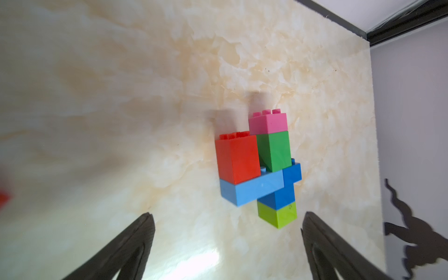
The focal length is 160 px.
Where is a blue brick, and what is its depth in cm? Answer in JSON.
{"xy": [240, 194], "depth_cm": 15.1}
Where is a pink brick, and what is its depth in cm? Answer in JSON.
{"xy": [266, 123], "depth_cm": 17.3}
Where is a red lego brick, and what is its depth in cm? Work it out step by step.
Pixel: (237, 149)
Edges: (234, 132), (240, 182)
Size in the image = √((240 − 234)² + (182 − 132)²) = 50 px
Physical size ≈ 4.9 cm
Depth = focal length × physical size ÷ size in the image = 160 × 4.9 ÷ 50 = 15.7 cm
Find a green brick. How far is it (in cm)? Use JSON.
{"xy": [274, 150], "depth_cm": 17.7}
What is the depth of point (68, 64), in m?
0.112
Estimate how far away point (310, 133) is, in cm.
26.1
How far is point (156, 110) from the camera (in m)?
0.141
